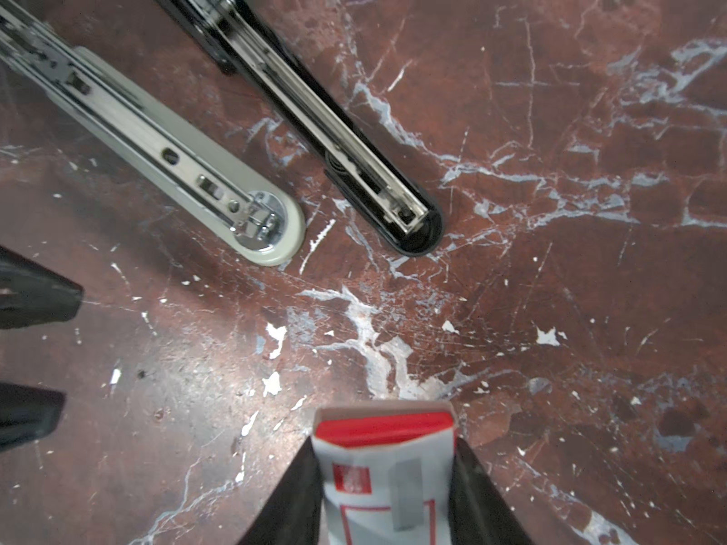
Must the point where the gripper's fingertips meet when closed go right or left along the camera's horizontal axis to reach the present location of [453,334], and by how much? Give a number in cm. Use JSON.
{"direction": "right", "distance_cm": 4.1}

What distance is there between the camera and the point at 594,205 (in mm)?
152

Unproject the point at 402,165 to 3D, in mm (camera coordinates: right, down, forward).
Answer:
(21, -53, 162)

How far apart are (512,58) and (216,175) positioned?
0.524 ft

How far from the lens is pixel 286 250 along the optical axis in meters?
0.16

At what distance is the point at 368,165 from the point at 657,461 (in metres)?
0.20

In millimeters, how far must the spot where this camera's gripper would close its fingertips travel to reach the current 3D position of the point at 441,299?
81

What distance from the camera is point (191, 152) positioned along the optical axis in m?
0.14

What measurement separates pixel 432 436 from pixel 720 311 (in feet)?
0.58

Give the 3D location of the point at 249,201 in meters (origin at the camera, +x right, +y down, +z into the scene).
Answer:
(-0.050, -0.029, 0.139)

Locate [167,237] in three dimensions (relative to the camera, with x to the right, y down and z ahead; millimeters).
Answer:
(-104, -18, 171)

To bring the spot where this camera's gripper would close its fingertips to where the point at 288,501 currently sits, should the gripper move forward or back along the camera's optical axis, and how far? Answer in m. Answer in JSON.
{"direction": "back", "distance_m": 0.026}

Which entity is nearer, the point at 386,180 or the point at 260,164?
the point at 386,180

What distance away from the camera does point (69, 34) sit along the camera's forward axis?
18.2 centimetres

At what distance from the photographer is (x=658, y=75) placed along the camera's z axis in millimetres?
152

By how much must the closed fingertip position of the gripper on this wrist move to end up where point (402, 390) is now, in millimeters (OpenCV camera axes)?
(16, 5, 61)

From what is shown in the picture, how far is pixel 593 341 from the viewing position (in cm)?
14.8

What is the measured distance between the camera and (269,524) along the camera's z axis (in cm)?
6.3

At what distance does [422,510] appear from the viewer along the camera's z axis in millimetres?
86

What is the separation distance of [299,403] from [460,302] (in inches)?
3.76

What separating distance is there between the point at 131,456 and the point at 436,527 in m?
0.16

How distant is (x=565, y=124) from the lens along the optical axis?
155 millimetres

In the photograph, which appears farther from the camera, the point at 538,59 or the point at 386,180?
the point at 538,59

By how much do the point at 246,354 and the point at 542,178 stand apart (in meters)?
0.18

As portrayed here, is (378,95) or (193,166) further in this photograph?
(378,95)
